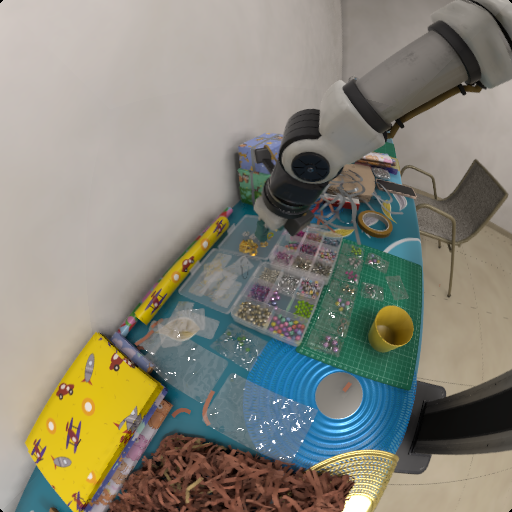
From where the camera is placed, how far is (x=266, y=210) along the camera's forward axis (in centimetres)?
28.3

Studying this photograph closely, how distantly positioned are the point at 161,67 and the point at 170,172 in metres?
0.206

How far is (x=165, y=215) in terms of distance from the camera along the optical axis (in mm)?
400

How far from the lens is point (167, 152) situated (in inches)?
13.67

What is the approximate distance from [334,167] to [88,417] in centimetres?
47.9

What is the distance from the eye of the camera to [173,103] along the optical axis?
12.11 inches

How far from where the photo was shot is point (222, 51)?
1.094ft

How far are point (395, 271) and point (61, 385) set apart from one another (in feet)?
2.341

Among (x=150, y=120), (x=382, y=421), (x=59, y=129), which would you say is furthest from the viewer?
(x=150, y=120)

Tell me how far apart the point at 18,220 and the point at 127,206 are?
0.186 m

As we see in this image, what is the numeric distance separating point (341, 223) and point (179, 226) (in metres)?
0.401

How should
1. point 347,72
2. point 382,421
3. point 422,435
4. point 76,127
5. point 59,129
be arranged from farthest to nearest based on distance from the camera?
point 347,72 > point 422,435 > point 382,421 > point 76,127 > point 59,129

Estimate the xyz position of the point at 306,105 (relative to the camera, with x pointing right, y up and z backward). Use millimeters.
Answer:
(258, 767, -900)

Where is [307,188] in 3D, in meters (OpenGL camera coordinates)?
(0.055, 0.072, -0.220)

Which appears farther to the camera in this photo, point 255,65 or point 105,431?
point 255,65

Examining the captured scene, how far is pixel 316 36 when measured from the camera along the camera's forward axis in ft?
2.357

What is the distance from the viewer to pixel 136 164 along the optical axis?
0.980ft

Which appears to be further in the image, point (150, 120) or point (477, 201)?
point (477, 201)

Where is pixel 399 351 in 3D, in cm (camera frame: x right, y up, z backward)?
(25.2, -16.7, -29.6)

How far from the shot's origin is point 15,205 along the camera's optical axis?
140 mm

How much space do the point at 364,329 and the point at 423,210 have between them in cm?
122.3

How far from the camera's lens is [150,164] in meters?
0.324
